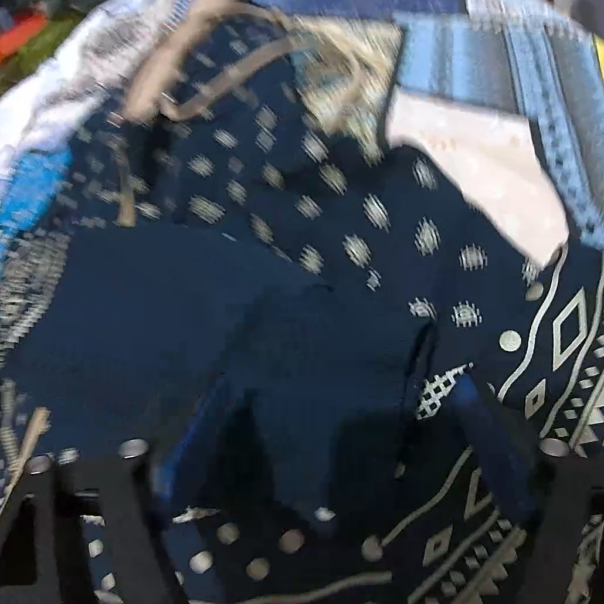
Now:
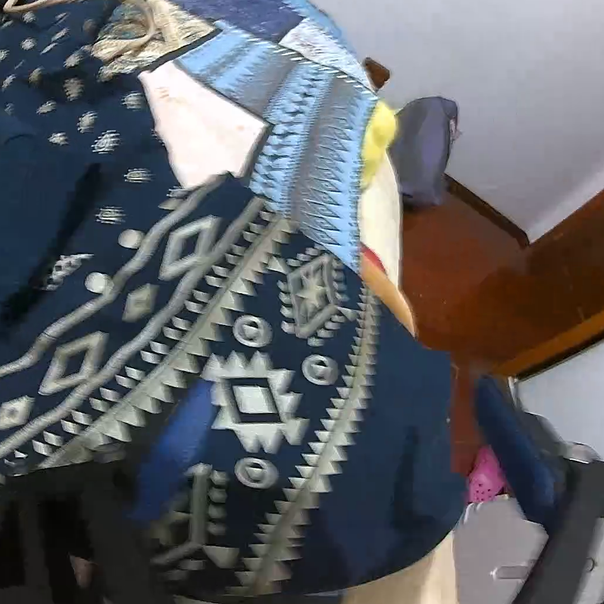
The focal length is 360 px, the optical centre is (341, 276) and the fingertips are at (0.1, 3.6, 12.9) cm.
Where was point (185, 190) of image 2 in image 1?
[540, 268]
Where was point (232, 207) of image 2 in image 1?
[592, 272]
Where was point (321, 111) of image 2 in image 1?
[563, 82]
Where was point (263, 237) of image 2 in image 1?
out of view
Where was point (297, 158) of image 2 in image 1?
[577, 154]
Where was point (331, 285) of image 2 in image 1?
out of view
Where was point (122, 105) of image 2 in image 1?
[417, 185]
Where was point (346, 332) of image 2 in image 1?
out of view
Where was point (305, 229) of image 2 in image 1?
out of view
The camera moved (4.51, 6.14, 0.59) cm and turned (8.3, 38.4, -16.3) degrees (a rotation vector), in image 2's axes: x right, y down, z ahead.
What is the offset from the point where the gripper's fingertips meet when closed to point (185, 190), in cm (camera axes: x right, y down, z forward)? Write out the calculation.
Same point in image 1: (540, 268)
Lens distortion: too large to triangulate
Estimated depth ≈ 13.8 cm
Right of the camera ≈ -6.6 cm
Down from the camera ≈ -3.6 cm
Offset = (right, down, depth) - fingertips = (-6.6, -3.6, 13.8) - (0.1, 3.6, 12.9) = (-6.7, -7.2, 0.9) cm
Between the fingers? no
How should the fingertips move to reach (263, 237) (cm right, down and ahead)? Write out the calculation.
Same point in image 1: out of view, so can't triangulate
Estimated depth ≈ 14.6 cm
Right of the camera = (x - centre x) * depth / focal length = (263 - 341) * 14.6 / 360 = -3.2 cm
Down from the camera = (y - centre y) * depth / focal length = (237 - 276) * 14.6 / 360 = -1.6 cm
Offset = (right, down, depth) - fingertips = (-3.2, -1.6, 14.6) - (0.1, 3.6, 12.9) = (-3.3, -5.2, 1.7) cm
Between the fingers? no
